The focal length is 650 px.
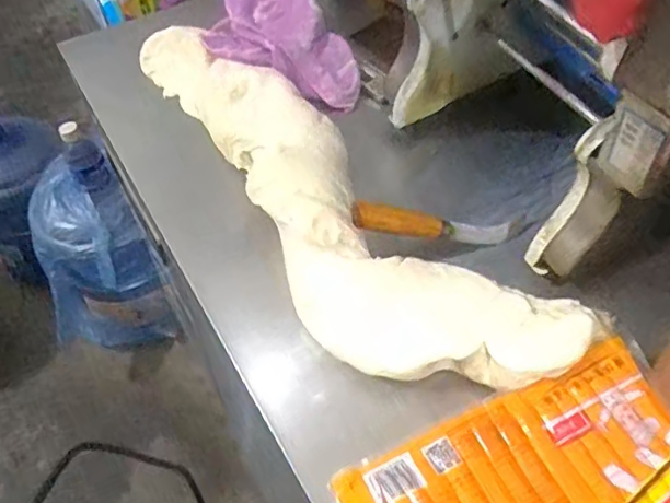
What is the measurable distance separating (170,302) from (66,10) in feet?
3.92

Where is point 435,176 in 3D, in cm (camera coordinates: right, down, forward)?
(11.0, -8.2, 70.8)

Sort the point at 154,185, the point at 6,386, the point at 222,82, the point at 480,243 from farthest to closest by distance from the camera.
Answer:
the point at 6,386, the point at 154,185, the point at 222,82, the point at 480,243

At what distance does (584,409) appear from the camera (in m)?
0.51

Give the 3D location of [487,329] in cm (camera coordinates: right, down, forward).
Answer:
(12.6, 6.4, 53.1)

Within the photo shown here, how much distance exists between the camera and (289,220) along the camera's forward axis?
1.842ft

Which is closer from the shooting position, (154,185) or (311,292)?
(311,292)

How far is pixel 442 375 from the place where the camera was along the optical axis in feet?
1.81

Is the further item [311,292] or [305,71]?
[305,71]

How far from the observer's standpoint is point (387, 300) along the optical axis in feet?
1.79

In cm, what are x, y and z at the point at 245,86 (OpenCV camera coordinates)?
(-9.9, -18.2, 71.4)

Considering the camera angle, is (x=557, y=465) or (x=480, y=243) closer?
(x=557, y=465)

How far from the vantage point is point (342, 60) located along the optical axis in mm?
796

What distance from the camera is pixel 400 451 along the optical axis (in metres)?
0.48

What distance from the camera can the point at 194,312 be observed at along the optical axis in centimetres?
138.4

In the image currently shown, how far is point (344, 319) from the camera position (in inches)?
21.62

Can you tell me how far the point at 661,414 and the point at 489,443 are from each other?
13.9 centimetres

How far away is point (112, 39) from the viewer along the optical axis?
2.720ft

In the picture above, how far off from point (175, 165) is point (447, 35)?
48.3 centimetres

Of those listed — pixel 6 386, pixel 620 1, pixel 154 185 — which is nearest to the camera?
pixel 620 1

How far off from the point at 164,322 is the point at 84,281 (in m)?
0.21

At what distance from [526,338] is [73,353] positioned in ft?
3.85

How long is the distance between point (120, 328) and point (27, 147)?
42.2cm
